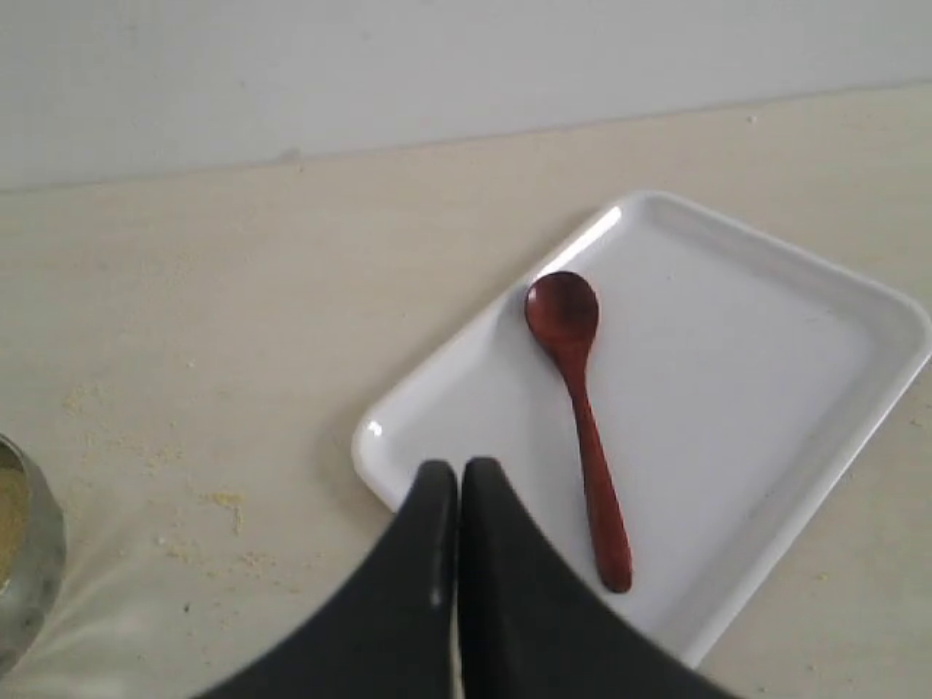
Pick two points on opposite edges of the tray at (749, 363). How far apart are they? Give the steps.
Physical span: about 20.4 cm
Edges: (503, 294), (807, 519)
Span in pixels = sqrt((807 - 503)^2 + (519 - 294)^2) = 378 px
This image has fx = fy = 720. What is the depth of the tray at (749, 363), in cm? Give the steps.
Depth = focal length * physical span / span in pixels = 720 * 20.4 / 378 = 38.9 cm
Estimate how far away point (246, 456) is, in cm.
40.2
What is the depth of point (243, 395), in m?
0.43
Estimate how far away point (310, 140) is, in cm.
56.5
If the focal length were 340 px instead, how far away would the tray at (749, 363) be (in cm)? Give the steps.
Depth = focal length * physical span / span in pixels = 340 * 20.4 / 378 = 18.3 cm
